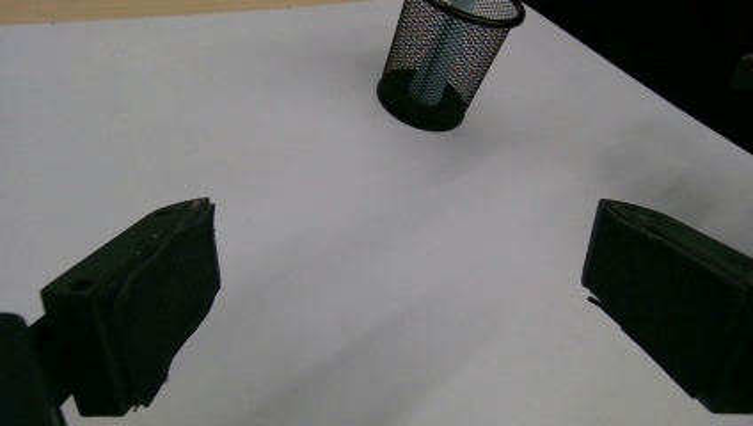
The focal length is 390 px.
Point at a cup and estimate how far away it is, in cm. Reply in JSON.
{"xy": [448, 54], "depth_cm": 27.5}
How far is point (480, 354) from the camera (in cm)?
21.4
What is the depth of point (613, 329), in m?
0.248
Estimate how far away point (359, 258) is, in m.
0.232
